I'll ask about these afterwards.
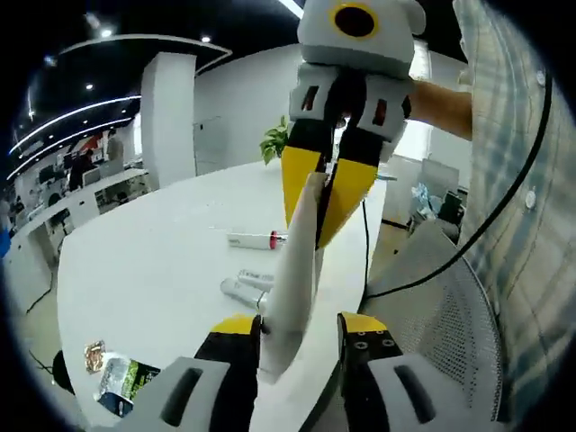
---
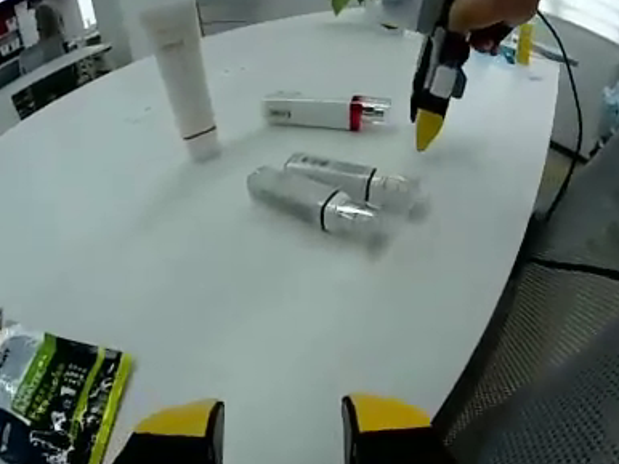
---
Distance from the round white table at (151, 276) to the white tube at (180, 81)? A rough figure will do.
Looks like 20cm.
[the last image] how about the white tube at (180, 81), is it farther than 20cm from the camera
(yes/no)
Yes
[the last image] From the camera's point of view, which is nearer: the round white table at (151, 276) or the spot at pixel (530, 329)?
The spot at pixel (530, 329) is closer.
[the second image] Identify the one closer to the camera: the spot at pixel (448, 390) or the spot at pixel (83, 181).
Pretty sure it's the spot at pixel (448, 390).
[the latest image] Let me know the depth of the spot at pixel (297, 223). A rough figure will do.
29cm from the camera.
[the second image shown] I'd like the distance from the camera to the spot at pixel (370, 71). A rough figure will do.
I'd estimate 60cm.
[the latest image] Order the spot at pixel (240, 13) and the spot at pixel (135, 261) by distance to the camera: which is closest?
Going with the spot at pixel (135, 261).
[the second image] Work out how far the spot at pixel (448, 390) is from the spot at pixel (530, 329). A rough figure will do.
Somewhere around 8cm.
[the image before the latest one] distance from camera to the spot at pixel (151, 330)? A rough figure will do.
Looks like 21cm.
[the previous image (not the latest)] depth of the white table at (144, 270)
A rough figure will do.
The camera is 34cm from the white table at (144, 270).
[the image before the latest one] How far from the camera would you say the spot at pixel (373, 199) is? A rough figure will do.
Looks like 85cm.
